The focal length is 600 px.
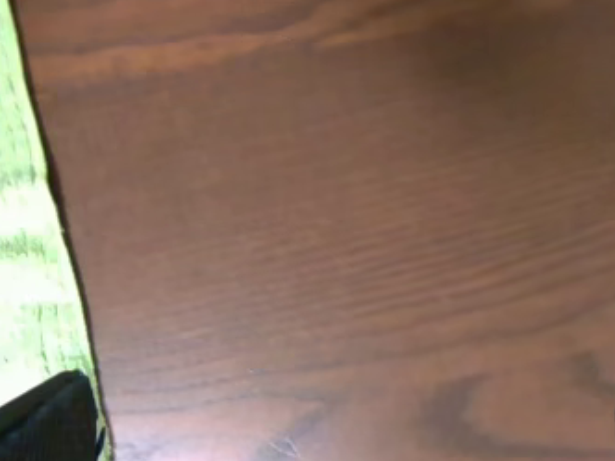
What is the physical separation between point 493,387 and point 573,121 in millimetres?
145

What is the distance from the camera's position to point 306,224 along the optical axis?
1.011 feet

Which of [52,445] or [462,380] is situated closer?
[52,445]

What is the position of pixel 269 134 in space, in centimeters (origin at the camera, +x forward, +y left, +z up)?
(31.1, 1.9, 5.0)

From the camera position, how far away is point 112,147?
313 mm

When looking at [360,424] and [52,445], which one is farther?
[360,424]

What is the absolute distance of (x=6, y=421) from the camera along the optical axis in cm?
7.9

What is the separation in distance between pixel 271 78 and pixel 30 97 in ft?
0.408

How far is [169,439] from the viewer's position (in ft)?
0.999

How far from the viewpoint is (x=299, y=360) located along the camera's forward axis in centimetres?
30.5

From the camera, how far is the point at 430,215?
306 millimetres

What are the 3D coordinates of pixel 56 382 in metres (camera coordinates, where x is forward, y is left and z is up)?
(0.091, 0.036, -0.022)

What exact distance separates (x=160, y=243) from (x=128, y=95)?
0.079 meters

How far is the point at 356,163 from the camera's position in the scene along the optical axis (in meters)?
0.309

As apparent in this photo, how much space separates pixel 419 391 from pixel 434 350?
0.021 meters

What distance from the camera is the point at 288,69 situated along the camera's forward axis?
1.025 ft

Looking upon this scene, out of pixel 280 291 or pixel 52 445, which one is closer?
pixel 52 445

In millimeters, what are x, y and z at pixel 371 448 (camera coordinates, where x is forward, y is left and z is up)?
(301, -32, -107)

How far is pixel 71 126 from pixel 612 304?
11.53 inches

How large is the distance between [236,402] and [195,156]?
4.92 inches

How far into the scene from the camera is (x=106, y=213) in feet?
1.022
